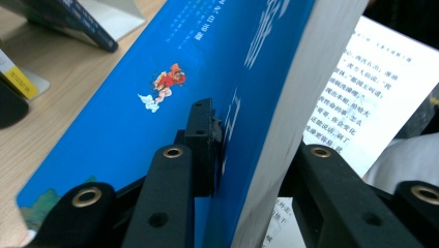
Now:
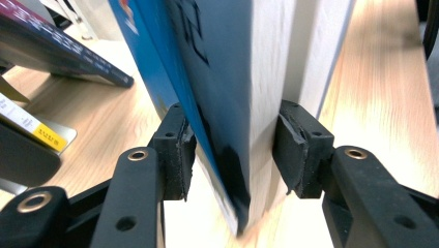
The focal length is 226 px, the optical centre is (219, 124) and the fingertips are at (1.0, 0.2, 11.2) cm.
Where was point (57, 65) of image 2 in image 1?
[40, 12]
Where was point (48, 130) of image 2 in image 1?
[21, 75]
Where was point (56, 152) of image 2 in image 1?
[26, 99]
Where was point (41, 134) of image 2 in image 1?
[13, 77]
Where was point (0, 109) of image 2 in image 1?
out of view
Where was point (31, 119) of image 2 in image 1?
[6, 59]
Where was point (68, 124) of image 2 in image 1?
[42, 74]
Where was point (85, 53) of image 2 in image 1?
[74, 6]
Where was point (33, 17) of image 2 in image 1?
out of view
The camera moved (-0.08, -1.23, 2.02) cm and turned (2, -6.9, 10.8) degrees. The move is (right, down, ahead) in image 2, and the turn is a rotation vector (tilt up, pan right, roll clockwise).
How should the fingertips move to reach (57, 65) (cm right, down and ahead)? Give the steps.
Same point in image 1: (40, 12)
Lens distortion: small
Without the rotation = (40, 12) rotated by (-2, 6.9, -10.8) degrees = (68, 60)
Disparity in x = 68 - 57 = 11 px
Pixels from centre = 68 - 219 = -151 px
Depth = (focal length * move right - pixels from centre * move ahead) / disparity = (226 * (-0.08) - (-151) * 2.02) / 11 = (-18.08 - (-305.02)) / 11 = 286.94 / 11 = 26.1 cm
Right of the camera ≈ -19.0 cm
Down from the camera ≈ -6.9 cm
From the fingertips = (right, down, depth) - fingertips = (-19.0, -6.9, 26.1) - (1.0, 0.2, 11.2) = (-20.0, -7.1, 14.9) cm
Between the fingers? no
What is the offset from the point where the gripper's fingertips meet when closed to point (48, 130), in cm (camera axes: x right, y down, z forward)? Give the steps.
Same point in image 1: (21, 75)
Lens distortion: small, but there's too little parallax to triangulate reliably
Depth ≈ 23.3 cm
Right of the camera ≈ -17.9 cm
Down from the camera ≈ 0.7 cm
From the fingertips = (right, down, depth) - fingertips = (-17.9, 0.7, 23.3) - (1.0, 0.2, 11.2) = (-18.9, 0.5, 12.1) cm
Between the fingers? no
